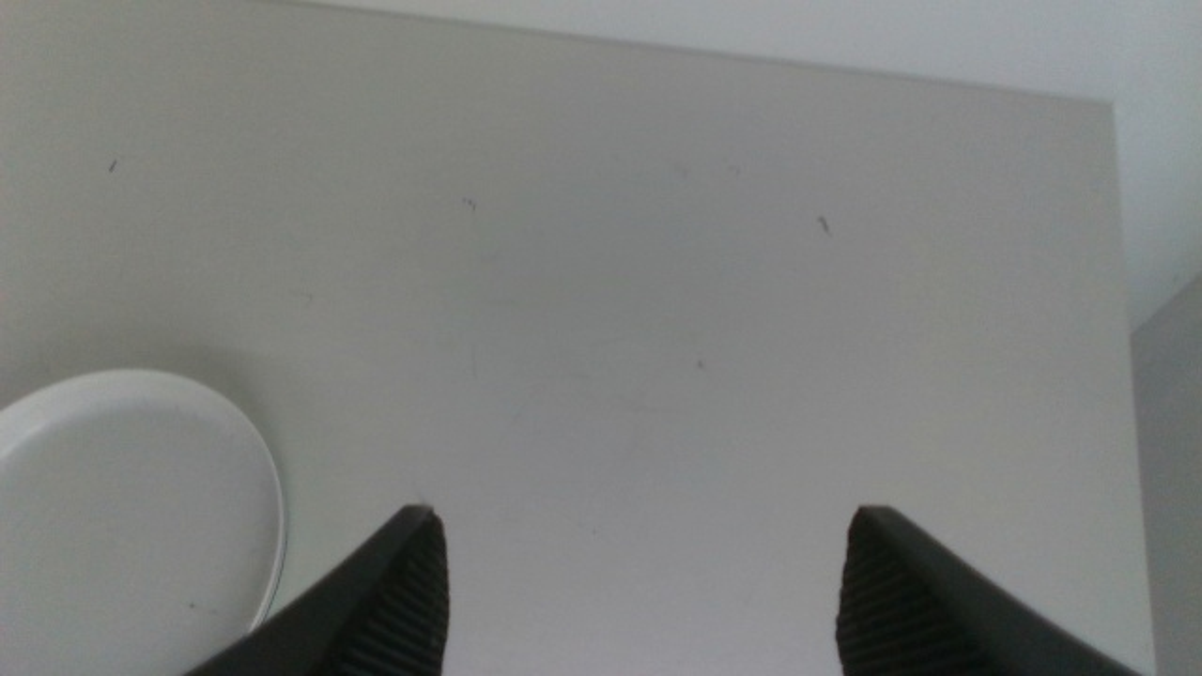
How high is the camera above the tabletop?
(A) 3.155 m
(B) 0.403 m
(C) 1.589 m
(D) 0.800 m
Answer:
(B)
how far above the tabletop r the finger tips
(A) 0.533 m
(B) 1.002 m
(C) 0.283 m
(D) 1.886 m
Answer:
(C)
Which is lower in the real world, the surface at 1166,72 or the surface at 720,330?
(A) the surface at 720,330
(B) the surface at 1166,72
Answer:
(A)
